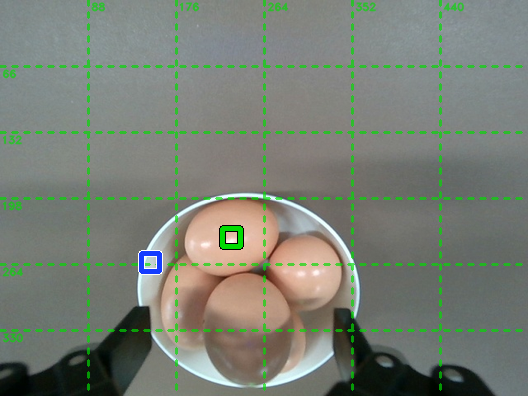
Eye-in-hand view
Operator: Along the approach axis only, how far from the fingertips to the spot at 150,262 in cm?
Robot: 1.5cm
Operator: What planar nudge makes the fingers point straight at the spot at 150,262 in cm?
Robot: 5.3cm left; 2.3cm up
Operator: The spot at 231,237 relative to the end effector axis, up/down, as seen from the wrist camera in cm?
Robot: 4.0cm up
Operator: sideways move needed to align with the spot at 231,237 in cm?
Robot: 0.6cm left
